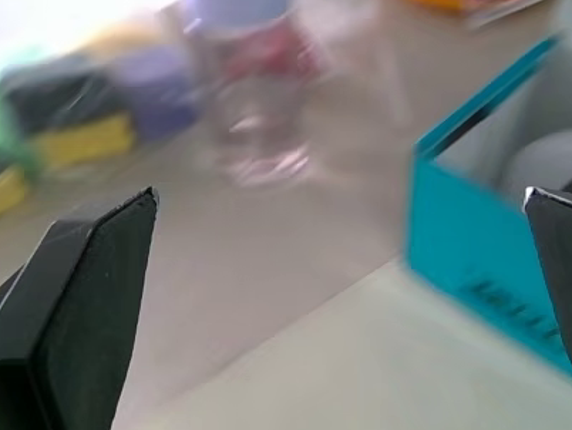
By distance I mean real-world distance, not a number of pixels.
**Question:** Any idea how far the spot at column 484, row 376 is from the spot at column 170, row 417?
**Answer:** Roughly 5.7 inches.

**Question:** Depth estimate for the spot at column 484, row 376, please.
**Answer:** Roughly 10.0 inches.

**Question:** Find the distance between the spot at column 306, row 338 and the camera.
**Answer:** Roughly 11.2 inches.

